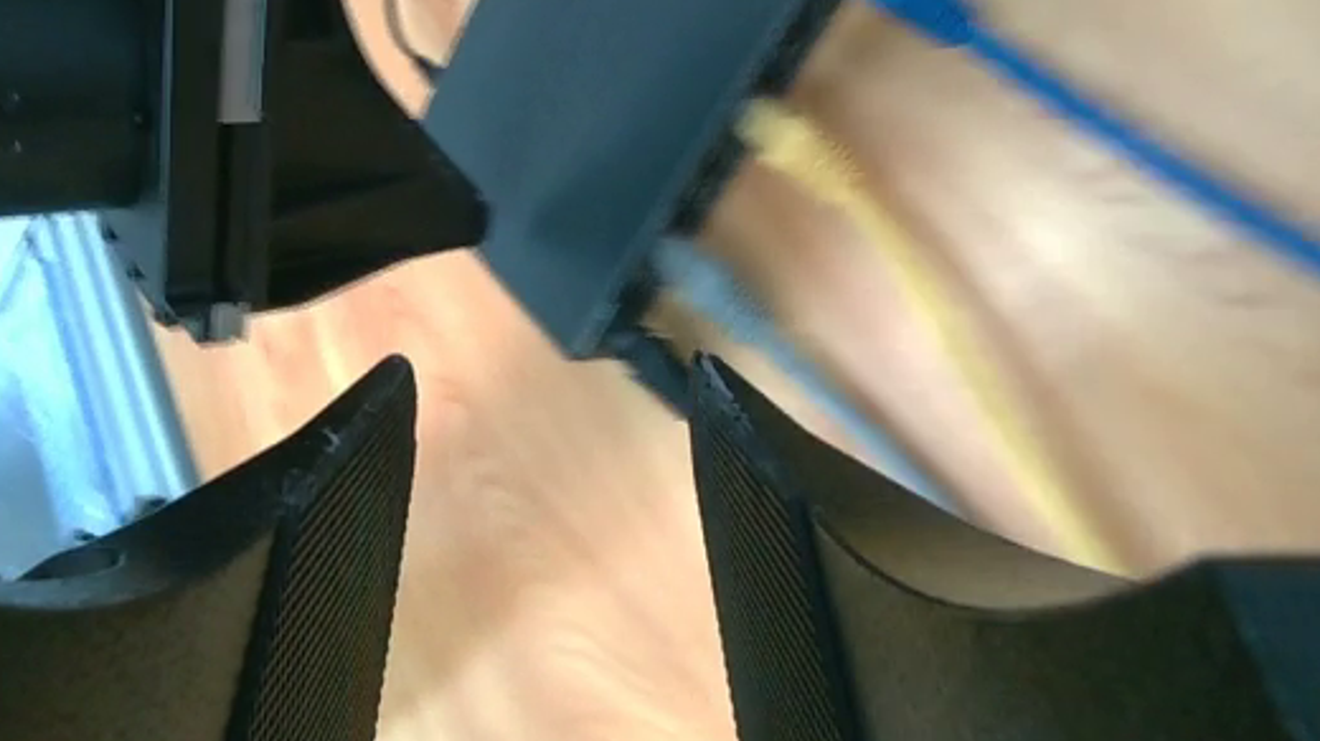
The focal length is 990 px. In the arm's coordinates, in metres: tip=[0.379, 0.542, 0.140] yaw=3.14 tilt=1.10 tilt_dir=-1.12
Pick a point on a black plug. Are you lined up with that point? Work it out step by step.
Black plug: pixel (653, 369)
Spot straight below the gripper: (887, 343)
Error right in the picture ≈ -0.060 m
Error up in the picture ≈ -0.007 m
Picture right, in the arm's axes = (cos(yaw), sin(yaw)) = (cos(3.14), sin(3.14)) = (-1.000, 0.002)
Picture up, in the arm's axes = (-sin(yaw), cos(yaw)) = (-0.002, -1.000)
Move = error right * picture right + error up * picture up = -0.060 * (-1.000, 0.002) + (-0.007) * (-0.002, -1.000) = (0.060, 0.007) m
New position = tip + move = (0.379, 0.542) + (0.060, 0.007) = (0.439, 0.549) m
Distance to move = sqrt(0.060^2 + 0.007^2) = 0.060 m
Lined up (within 0.02 m)? 0.060 >= 0.02, so no
